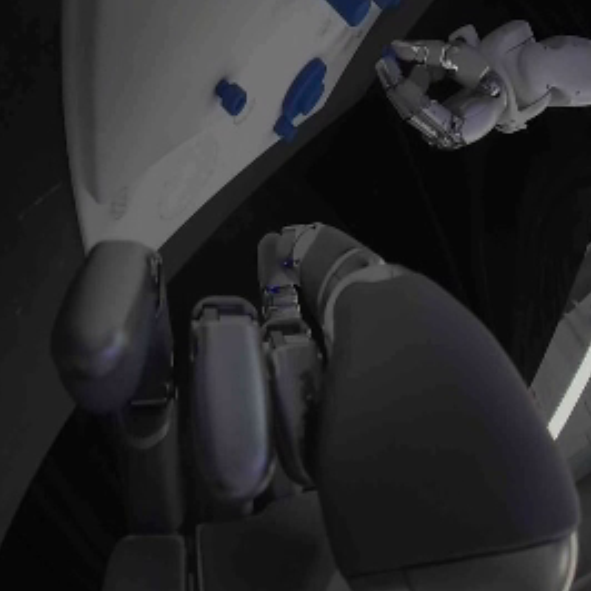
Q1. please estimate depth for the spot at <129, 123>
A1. Maybe 100 millimeters.

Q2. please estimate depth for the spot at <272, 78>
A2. Maybe 208 millimeters.

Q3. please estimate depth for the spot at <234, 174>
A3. Maybe 293 millimeters.

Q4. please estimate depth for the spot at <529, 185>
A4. Maybe 806 millimeters.

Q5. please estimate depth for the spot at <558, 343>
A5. Maybe 2158 millimeters.

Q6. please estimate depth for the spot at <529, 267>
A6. Maybe 924 millimeters.

